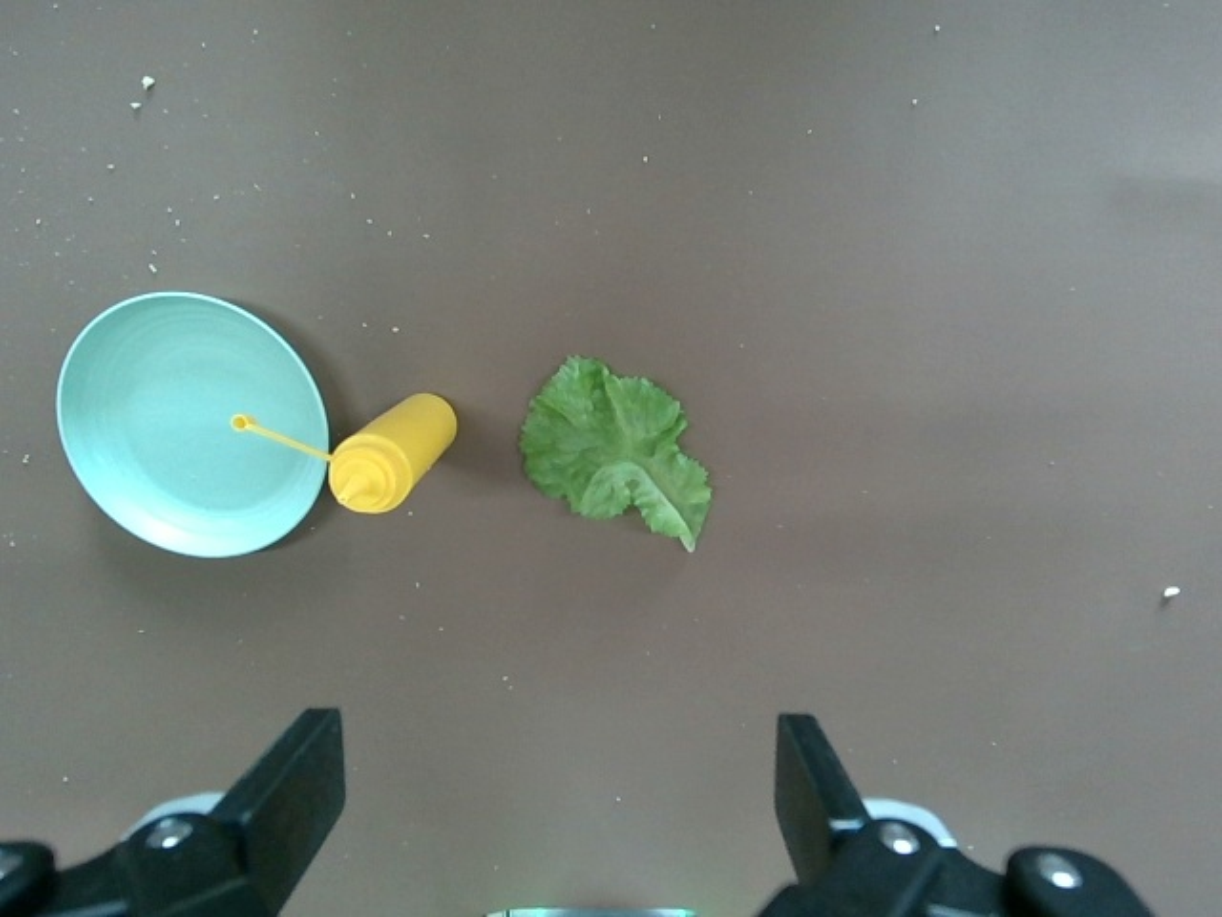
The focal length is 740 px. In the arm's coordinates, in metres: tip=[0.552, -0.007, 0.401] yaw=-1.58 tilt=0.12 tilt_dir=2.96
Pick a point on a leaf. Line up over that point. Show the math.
Leaf: pixel (617, 449)
Spot straight below the gripper: (606, 419)
Error right in the picture ≈ 0.008 m
Error up in the picture ≈ -0.023 m
Picture right, in the arm's axes = (cos(yaw), sin(yaw)) = (cos(-1.58), sin(-1.58)) = (-0.009, -1.000)
Picture up, in the arm's axes = (-sin(yaw), cos(yaw)) = (1.000, -0.009)
Move = error right * picture right + error up * picture up = 0.008 * (-0.009, -1.000) + (-0.023) * (1.000, -0.009) = (-0.023, -0.008) m
Goal = tip + move = (0.552, -0.007) + (-0.023, -0.008) = (0.529, -0.015) m
Distance to move = sqrt((-0.023)^2 + (-0.008)^2) = 0.024 m
Already lined up (within 0.02 m)? 0.024 >= 0.02, so no
